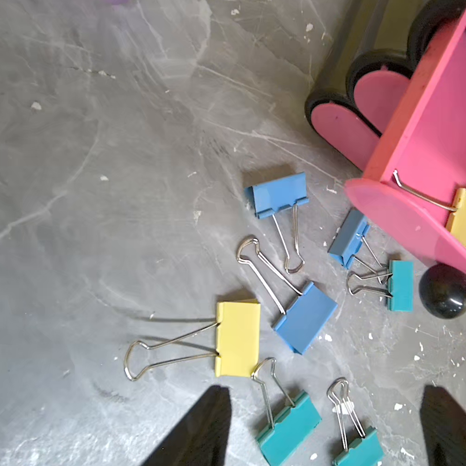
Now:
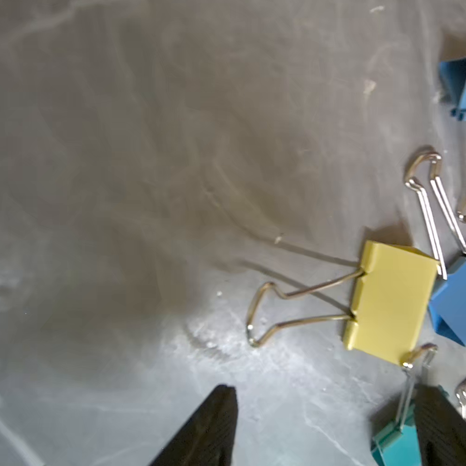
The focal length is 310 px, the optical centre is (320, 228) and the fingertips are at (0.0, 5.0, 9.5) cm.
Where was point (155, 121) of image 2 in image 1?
[60, 269]
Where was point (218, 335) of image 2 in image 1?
[118, 385]
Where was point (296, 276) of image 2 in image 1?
[169, 336]
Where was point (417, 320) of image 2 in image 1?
[255, 345]
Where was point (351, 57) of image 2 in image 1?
[180, 203]
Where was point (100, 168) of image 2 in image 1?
[29, 302]
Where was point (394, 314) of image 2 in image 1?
[242, 344]
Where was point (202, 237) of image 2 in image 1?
[98, 326]
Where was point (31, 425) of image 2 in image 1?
out of view
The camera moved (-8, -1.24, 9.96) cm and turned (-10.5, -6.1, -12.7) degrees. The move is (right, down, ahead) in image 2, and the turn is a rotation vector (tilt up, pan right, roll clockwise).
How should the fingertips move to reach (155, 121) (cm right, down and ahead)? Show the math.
Same point in image 1: (60, 269)
Lens distortion: small
With the camera's turn undone = (60, 269) rotated by (10.5, 6.1, 12.7) degrees = (113, 161)
Shift in x = 113 - 155 = -42 px
Pixels from centre = 113 - 320 = -207 px
Depth = (focal length * move right - pixels from centre * move ahead) / shift = (310 * (-8) - (-207) * 9.96) / (-42) = (-2480 - (-2061.72)) / (-42) = -418.28 / (-42) = 10.0 cm
Right of the camera: about -5.3 cm
Down from the camera: about -3.2 cm
Offset = (right, down, depth) - fingertips = (-5.3, -3.2, 10.0) - (0.0, 5.0, 9.5) = (-5.3, -8.2, 0.5) cm
Between the fingers? no
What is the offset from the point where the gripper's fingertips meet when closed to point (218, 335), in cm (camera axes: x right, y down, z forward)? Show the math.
Same point in image 1: (118, 385)
Lens distortion: small
With the camera's turn undone = (118, 385) rotated by (10.5, 6.1, 12.7) degrees = (152, 274)
Shift in x = 152 - 218 = -66 px
Pixels from centre = 152 - 320 = -168 px
Depth = (focal length * move right - pixels from centre * move ahead) / shift = (310 * (-8) - (-168) * 9.96) / (-66) = (-2480 - (-1673.28)) / (-66) = -806.72 / (-66) = 12.2 cm
Right of the camera: about -4.1 cm
Down from the camera: about 4.0 cm
Offset = (right, down, depth) - fingertips = (-4.1, 4.0, 12.2) - (0.0, 5.0, 9.5) = (-4.1, -1.0, 2.7) cm
Between the fingers? no
